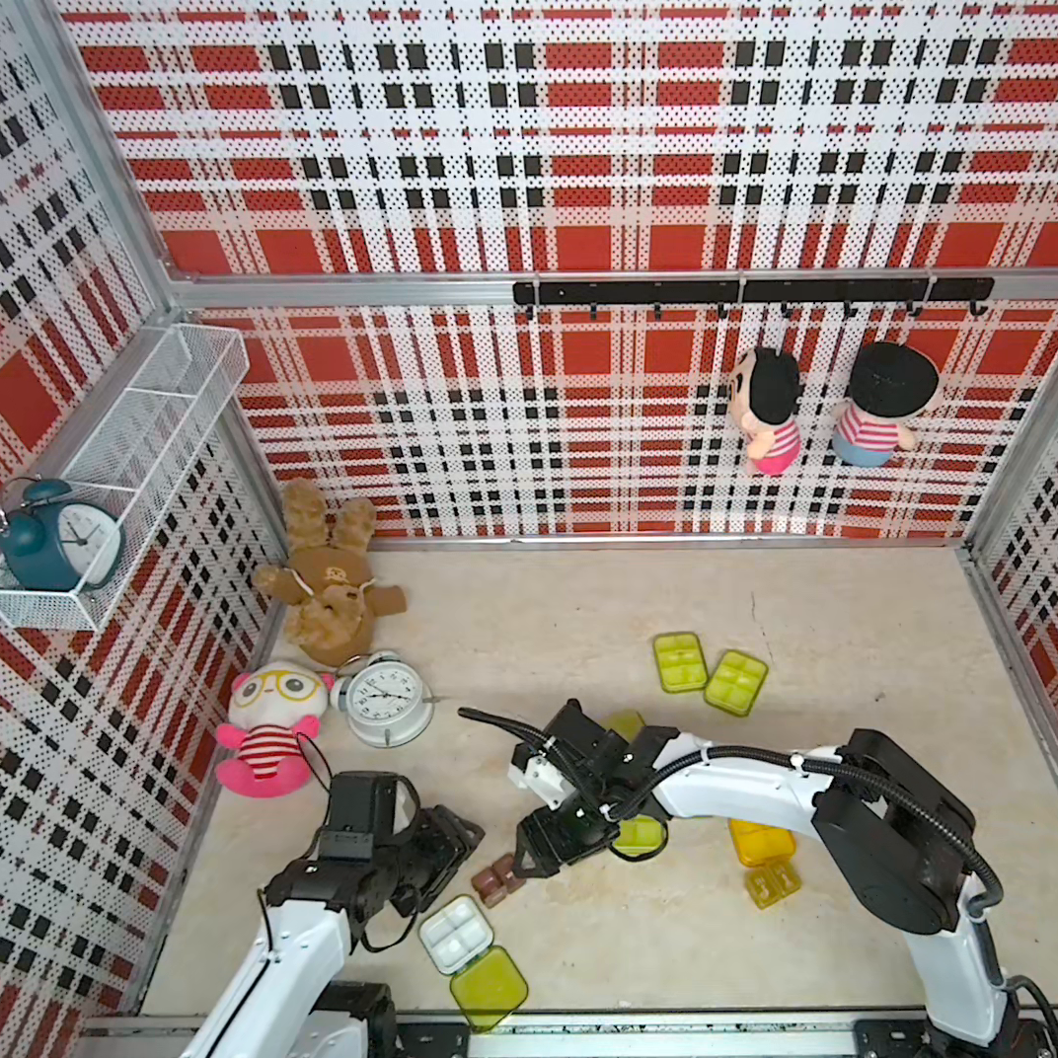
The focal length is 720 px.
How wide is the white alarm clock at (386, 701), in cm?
14.3
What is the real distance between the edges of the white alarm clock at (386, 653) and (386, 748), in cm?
13.7
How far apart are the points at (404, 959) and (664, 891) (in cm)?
30.9
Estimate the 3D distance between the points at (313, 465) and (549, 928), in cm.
79.0
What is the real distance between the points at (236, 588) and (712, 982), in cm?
87.3
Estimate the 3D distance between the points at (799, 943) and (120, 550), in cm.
83.2
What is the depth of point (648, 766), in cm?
65.8
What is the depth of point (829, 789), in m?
0.530
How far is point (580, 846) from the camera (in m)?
0.781
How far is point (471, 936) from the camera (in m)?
0.832
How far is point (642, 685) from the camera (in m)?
1.057
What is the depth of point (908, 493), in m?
1.219
